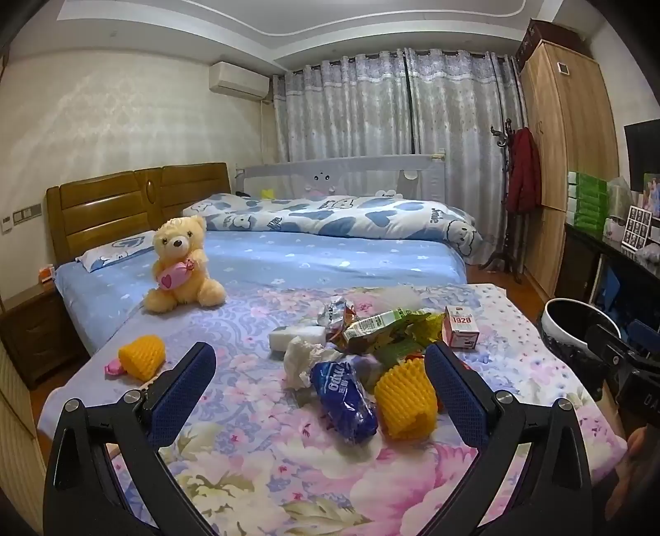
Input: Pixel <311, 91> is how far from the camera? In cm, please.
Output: About 238 cm.
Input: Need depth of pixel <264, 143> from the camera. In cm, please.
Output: About 285 cm.
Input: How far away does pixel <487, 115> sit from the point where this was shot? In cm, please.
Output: About 166 cm.
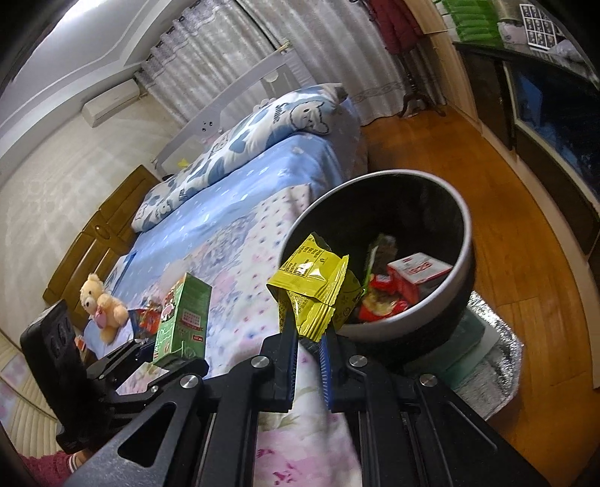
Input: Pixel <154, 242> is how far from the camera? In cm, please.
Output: About 126 cm.
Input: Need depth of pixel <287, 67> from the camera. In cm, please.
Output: About 125 cm.
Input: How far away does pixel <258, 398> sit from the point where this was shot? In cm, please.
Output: About 6 cm.
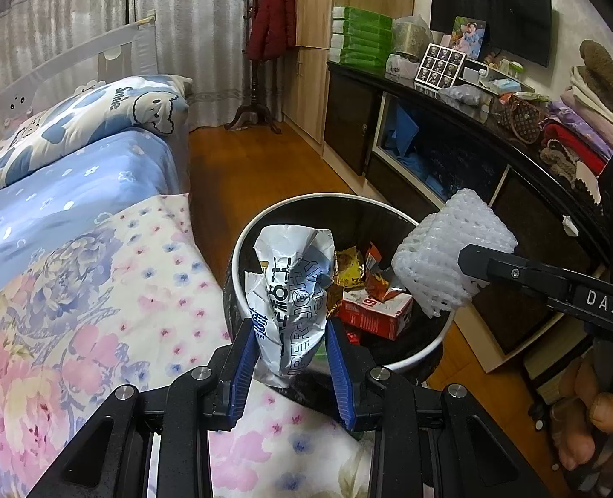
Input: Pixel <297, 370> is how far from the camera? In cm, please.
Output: About 10 cm.
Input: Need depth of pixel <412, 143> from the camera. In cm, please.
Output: About 92 cm.
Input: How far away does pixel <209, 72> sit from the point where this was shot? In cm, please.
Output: About 167 cm.
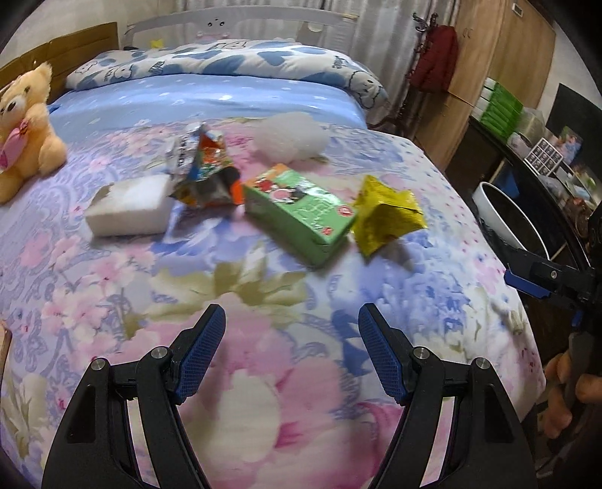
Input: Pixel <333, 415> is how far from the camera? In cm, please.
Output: About 11 cm.
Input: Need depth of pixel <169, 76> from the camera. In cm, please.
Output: About 75 cm.
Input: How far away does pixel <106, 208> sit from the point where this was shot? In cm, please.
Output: About 15 cm.
